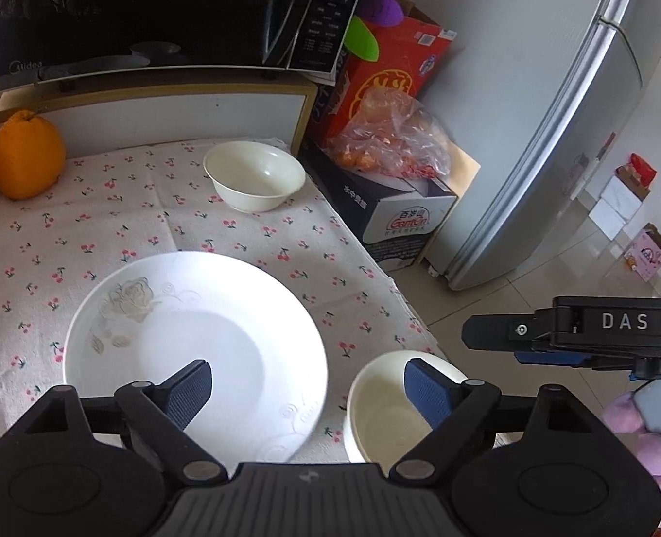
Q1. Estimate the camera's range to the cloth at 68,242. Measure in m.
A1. Somewhere near 0.282m.

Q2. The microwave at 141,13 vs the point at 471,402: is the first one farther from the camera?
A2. Yes

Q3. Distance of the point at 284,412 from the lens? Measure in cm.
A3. 22.2cm or so.

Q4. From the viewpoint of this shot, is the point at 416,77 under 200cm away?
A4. Yes

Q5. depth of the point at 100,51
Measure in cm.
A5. 27.9cm or so.

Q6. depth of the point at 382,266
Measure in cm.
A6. Roughly 85.0cm.

